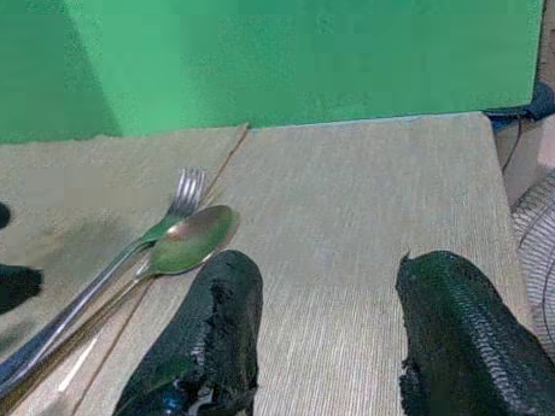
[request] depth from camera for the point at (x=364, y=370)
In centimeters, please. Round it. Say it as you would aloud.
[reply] twenty-three centimetres
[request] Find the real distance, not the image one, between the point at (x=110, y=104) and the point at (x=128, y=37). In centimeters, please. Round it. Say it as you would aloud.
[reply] eight centimetres
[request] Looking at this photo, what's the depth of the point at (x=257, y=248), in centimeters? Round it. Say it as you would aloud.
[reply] thirty-two centimetres
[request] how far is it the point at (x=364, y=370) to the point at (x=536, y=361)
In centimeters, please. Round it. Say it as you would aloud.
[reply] eighteen centimetres
